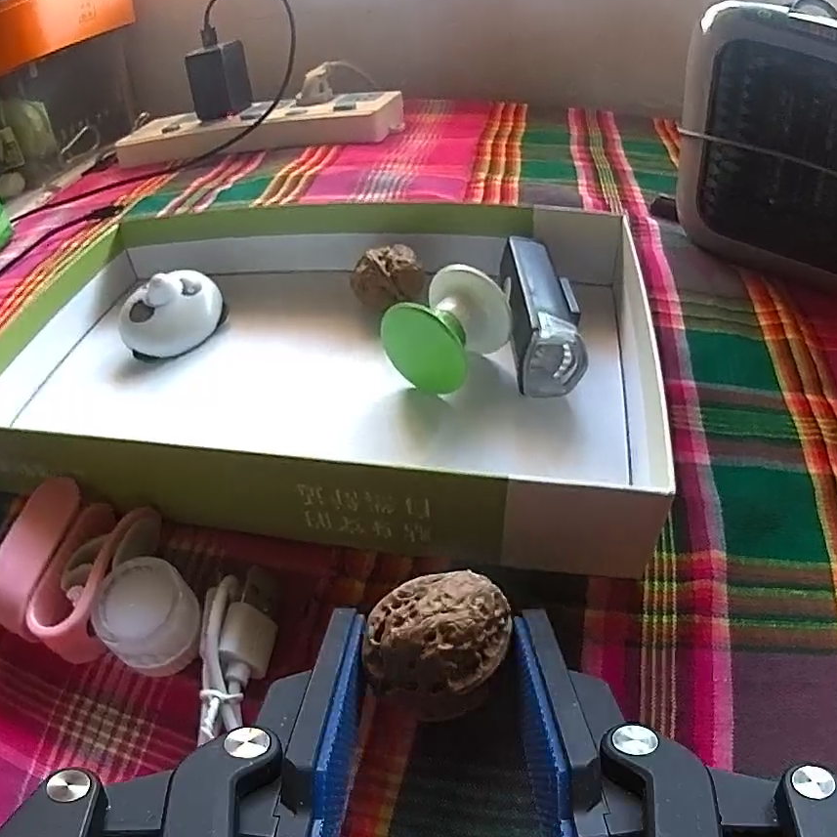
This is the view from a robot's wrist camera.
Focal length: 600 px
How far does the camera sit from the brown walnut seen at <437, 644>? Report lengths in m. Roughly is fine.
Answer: 0.11
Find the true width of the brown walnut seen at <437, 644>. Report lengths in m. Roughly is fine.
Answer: 0.03
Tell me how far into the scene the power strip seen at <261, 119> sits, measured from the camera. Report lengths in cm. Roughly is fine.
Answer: 40
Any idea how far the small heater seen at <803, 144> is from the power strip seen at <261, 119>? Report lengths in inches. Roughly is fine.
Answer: 15
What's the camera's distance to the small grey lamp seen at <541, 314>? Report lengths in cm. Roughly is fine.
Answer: 18
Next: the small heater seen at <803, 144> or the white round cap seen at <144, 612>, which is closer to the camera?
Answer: white round cap
